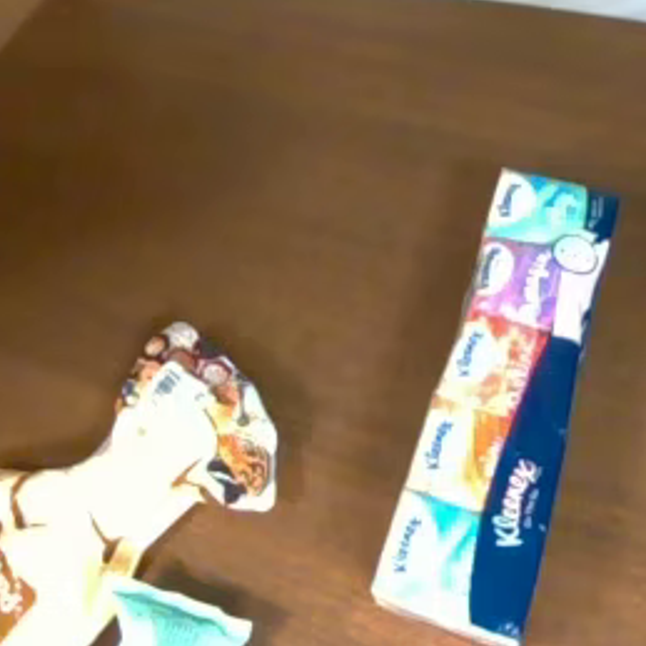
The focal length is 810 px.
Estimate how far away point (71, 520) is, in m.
0.470
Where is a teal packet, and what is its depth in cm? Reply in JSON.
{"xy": [188, 637], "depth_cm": 42.5}
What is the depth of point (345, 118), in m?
0.646
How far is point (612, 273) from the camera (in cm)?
52.8
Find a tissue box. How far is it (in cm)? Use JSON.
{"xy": [470, 527], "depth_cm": 40.2}
